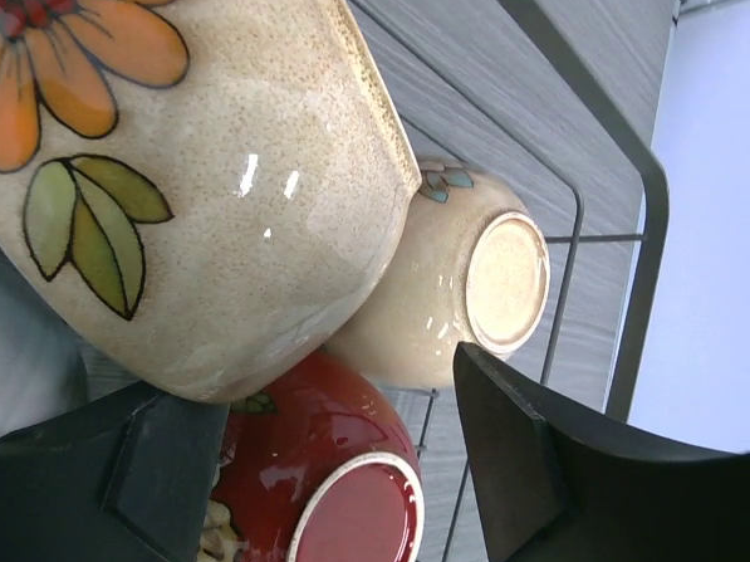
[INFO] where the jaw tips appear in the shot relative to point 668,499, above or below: above
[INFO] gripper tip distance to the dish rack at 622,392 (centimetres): 13.4
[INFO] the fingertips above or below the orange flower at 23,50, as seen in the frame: below
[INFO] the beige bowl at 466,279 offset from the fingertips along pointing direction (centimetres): 4.3
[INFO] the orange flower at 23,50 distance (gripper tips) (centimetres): 10.6
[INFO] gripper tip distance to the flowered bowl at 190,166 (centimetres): 8.6
